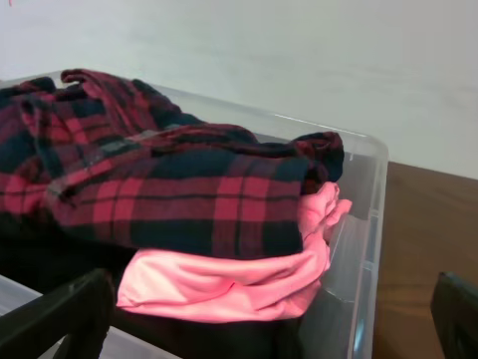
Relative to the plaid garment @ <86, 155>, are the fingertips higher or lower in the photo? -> lower
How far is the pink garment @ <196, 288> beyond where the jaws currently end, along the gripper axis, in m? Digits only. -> 0.069
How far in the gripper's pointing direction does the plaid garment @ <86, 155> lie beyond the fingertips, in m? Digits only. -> 0.152
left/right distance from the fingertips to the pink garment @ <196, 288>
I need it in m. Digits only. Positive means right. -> -0.043
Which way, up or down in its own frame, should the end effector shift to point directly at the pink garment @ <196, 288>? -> down
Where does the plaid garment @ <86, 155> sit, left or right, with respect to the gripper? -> left
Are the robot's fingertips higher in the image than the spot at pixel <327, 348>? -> yes
